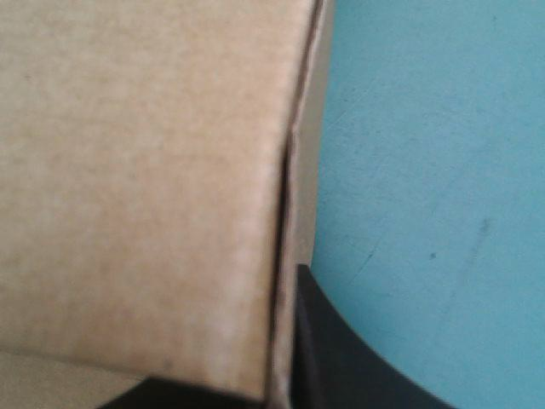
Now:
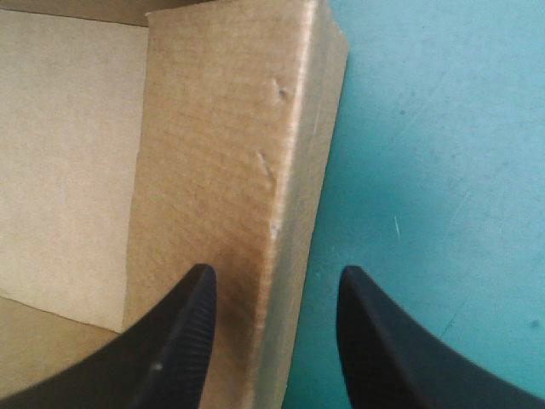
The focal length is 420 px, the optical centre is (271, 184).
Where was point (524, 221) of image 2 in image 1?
[423, 180]
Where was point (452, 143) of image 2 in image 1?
[378, 125]
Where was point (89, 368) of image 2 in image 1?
on the gripper
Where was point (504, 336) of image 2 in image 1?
[408, 263]
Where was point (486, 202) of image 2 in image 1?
[399, 165]
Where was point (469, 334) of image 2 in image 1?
[383, 261]
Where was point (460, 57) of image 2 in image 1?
[386, 74]
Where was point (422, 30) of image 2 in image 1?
[364, 55]
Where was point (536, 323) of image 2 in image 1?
[431, 254]
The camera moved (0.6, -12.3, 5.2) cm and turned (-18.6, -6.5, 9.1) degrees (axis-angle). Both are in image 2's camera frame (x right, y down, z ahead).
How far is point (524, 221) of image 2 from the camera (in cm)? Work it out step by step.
Same point in image 1: (423, 180)
Lens distortion: small
Corrected for the turn = (423, 180) rotated by (18.6, 6.5, -9.1) degrees = (478, 3)
Parallax in y = 3 − 221 = -218 px
Pixels from centre = 3 − 184 = -181 px
Depth = (focal length × move down − pixels from centre × move ahead) ÷ parallax = (420 × (-12.3) − (-181) × 5.2) ÷ (-218) = (-5166 − (-941.2)) ÷ (-218) = -4224.8 ÷ (-218) = 19.4 cm
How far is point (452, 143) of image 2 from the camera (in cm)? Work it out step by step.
Same point in image 1: (378, 125)
Lens distortion: small
Corrected for the turn = (378, 125) rotated by (18.6, 6.5, -9.1) degrees = (422, -55)
Parallax in y = -55 − 143 = -198 px
Pixels from centre = -55 − 184 = -239 px
Depth = (focal length × move down − pixels from centre × move ahead) ÷ parallax = (420 × (-12.3) − (-239) × 5.2) ÷ (-198) = (-5166 − (-1242.8)) ÷ (-198) = -3923.2 ÷ (-198) = 19.8 cm
